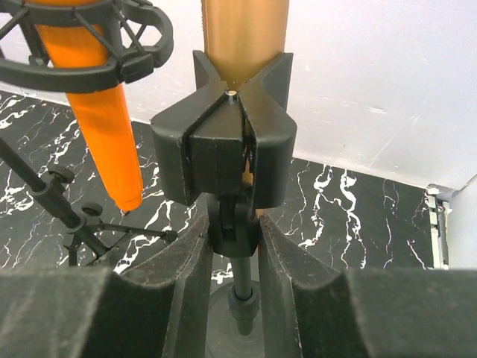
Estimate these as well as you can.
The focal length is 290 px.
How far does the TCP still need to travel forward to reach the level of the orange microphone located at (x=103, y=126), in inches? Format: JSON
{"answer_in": 2.7}
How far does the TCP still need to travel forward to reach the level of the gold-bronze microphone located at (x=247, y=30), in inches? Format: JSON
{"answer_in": 0.8}
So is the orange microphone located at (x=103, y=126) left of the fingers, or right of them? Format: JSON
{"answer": "left"}
